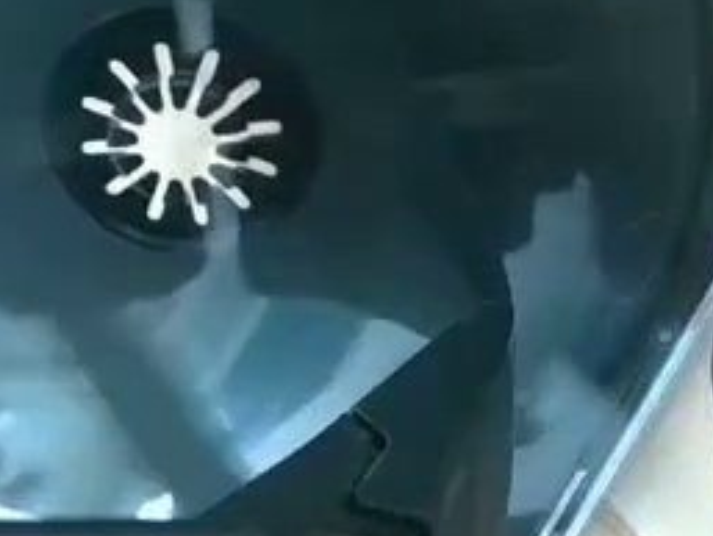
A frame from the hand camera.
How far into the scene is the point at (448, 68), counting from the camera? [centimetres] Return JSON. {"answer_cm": 12.1}
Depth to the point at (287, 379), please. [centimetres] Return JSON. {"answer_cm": 13.9}
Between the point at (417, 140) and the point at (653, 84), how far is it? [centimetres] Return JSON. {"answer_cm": 3.3}
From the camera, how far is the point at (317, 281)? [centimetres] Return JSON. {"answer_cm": 13.5}
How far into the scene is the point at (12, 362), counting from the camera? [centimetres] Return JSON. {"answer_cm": 15.7}
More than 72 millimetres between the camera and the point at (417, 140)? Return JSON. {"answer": true}
